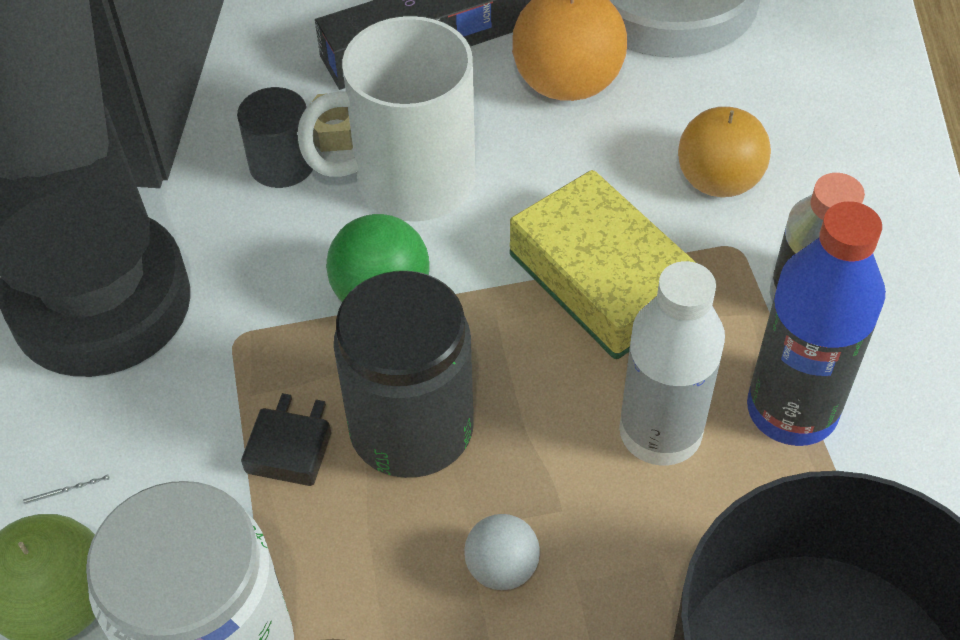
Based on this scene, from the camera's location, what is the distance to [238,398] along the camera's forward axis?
0.855 meters

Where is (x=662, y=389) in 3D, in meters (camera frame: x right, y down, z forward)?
(0.102, 0.039, 0.755)

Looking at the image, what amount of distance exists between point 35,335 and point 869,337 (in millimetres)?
503

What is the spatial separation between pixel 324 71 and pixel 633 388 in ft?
1.301

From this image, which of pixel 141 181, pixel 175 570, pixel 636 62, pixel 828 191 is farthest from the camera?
pixel 636 62

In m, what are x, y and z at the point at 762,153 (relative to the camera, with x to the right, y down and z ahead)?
(0.191, -0.112, 0.911)

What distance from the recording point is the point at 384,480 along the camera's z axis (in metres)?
0.819

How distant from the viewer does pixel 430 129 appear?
0.868m

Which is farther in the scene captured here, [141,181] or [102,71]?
[141,181]

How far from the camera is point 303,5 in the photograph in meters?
1.071

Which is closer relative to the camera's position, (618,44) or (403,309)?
(403,309)

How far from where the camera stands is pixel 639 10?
1.010 metres

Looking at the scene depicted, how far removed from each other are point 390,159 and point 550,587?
0.301 m

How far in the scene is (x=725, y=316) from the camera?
887mm

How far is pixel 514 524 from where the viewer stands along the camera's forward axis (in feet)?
2.478

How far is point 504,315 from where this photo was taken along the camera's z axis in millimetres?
890

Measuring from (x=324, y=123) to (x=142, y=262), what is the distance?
0.175 meters

